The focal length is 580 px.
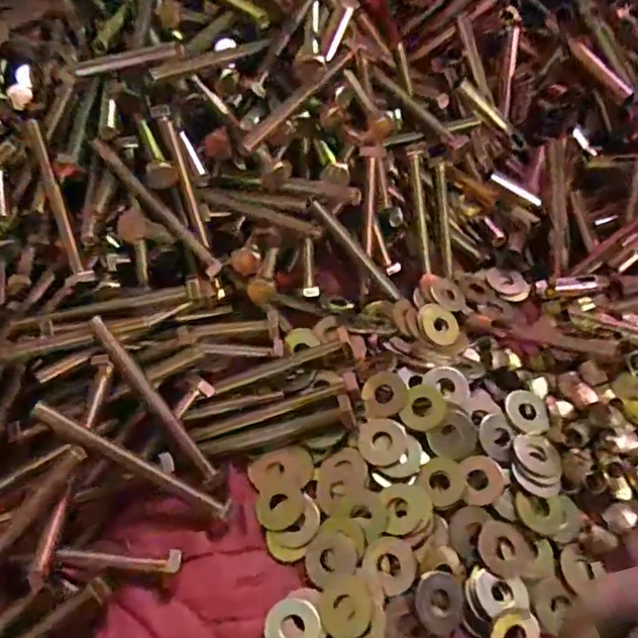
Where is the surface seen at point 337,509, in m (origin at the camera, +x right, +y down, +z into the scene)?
(0.009, 0.093, 0.281)

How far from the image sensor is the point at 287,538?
27.8 cm

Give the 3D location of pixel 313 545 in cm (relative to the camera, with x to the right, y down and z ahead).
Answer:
(-0.3, 10.8, 27.4)

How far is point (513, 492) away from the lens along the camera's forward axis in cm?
28.0

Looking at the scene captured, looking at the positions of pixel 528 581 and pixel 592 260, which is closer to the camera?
pixel 528 581

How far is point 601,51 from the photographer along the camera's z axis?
0.388 metres

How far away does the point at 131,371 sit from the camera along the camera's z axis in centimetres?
29.4

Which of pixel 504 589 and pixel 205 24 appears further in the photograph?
pixel 205 24

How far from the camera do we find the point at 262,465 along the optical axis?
11.89 inches

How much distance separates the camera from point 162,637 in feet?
0.801

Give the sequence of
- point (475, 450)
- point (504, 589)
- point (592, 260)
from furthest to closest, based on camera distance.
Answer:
1. point (592, 260)
2. point (475, 450)
3. point (504, 589)

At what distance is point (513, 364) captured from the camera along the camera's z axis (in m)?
0.329

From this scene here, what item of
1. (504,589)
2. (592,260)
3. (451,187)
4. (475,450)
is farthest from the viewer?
(451,187)

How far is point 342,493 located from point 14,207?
10.46 inches

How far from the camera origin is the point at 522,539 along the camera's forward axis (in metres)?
0.271

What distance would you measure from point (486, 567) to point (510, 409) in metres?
0.080

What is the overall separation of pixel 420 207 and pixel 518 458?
0.166 meters

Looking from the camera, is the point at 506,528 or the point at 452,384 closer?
the point at 506,528

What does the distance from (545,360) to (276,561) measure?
18.0 centimetres

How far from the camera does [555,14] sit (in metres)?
0.399

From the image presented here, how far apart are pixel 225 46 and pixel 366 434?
25.1cm

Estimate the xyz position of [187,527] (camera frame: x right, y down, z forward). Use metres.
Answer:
(-0.063, 0.100, 0.277)
